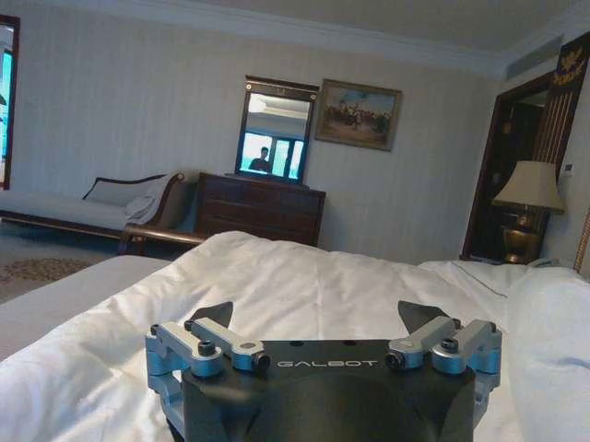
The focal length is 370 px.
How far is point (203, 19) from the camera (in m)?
3.602
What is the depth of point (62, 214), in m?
3.119
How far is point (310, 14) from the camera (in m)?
3.390
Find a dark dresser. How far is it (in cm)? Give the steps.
Position in the image: (261, 207)
Opposite edges: (197, 204), (321, 215)
Apparent span = √((321 - 197)² + (215 - 204)²) = 124 px
True span ≈ 114.1 cm
Depth = focal length · true span / apparent span = 370 · 114.1 / 124 = 340.5 cm
